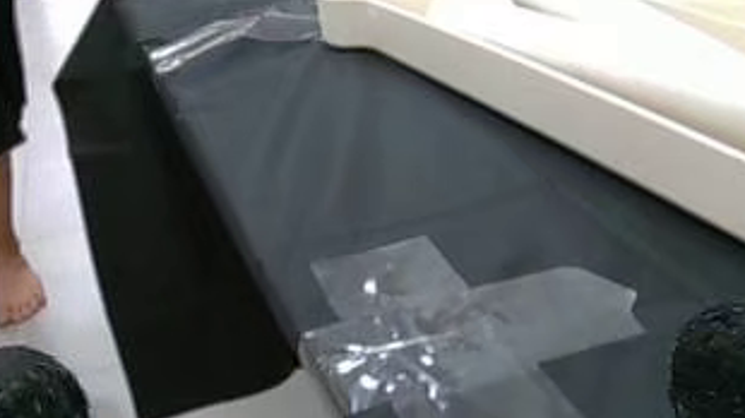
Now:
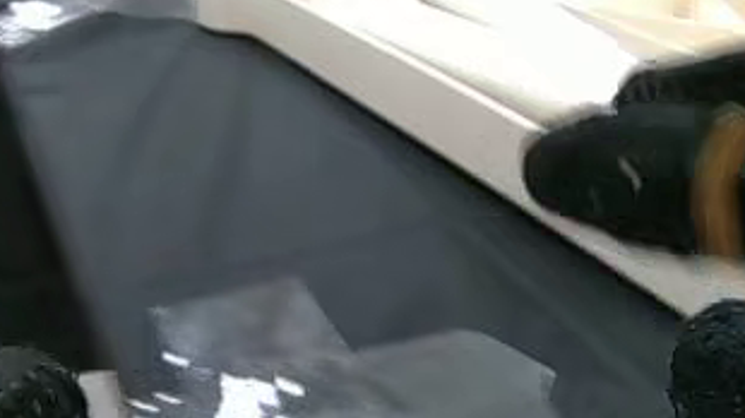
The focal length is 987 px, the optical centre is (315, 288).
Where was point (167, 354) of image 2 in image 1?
[326, 295]
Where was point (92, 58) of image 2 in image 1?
[237, 77]
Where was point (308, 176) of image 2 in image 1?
[429, 158]
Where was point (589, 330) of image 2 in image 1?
[671, 261]
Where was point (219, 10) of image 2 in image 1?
[342, 29]
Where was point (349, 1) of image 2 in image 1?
[456, 9]
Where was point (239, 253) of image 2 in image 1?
[375, 220]
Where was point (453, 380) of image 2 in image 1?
[556, 303]
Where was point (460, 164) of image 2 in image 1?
[558, 139]
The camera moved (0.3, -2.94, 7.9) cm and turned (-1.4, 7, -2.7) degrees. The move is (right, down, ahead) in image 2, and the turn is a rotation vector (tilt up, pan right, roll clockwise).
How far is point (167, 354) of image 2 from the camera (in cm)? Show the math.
Match in image 1: (326, 295)
Lens distortion: small
Corrected for the turn = (326, 295) rotated by (1.4, -7, 2.7) degrees = (205, 268)
Disparity in y = 268 - 354 = -86 px
Pixels from centre = 268 - 288 = -20 px
Depth = (focal length * move down - pixels from centre * move ahead) / disparity = (987 * (-2.94) - (-20) * 7.9) / (-86) = (-2901.78 - (-158)) / (-86) = -2743.78 / (-86) = 31.9 cm
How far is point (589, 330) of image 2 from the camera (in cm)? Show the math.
Match in image 1: (671, 261)
Lens distortion: small
Corrected for the turn = (671, 261) rotated by (1.4, -7, 2.7) degrees = (541, 252)
Disparity in y = 252 - 330 = -78 px
Pixels from centre = 252 - 288 = -36 px
Depth = (focal length * move down - pixels from centre * move ahead) / disparity = (987 * (-2.94) - (-36) * 7.9) / (-78) = (-2901.78 - (-284.4)) / (-78) = -2617.38 / (-78) = 33.6 cm
